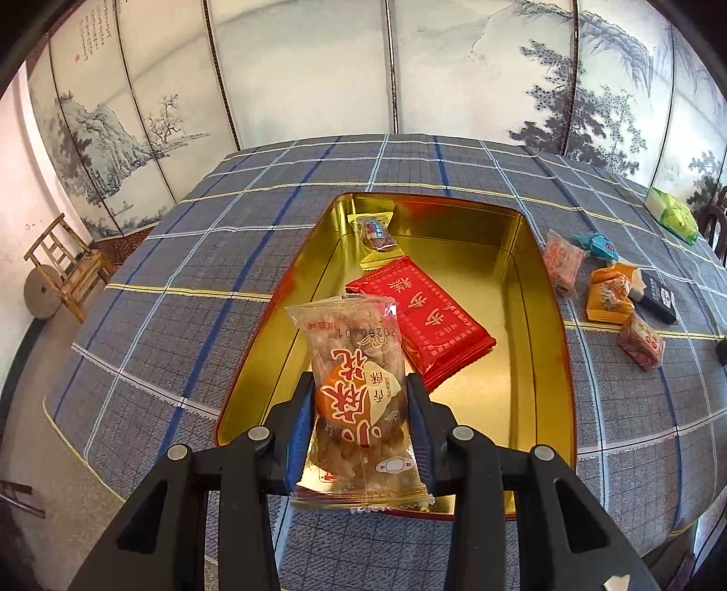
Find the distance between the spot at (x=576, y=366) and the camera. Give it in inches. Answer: approx. 6.5 in
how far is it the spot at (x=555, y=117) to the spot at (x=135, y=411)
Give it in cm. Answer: approx. 99.4 cm
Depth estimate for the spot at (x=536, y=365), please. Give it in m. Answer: approx. 0.164 m
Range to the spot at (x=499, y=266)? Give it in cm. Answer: approx. 23.7 cm
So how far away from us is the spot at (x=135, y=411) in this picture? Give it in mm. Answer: approx. 169 mm
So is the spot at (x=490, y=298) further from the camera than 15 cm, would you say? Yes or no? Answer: yes
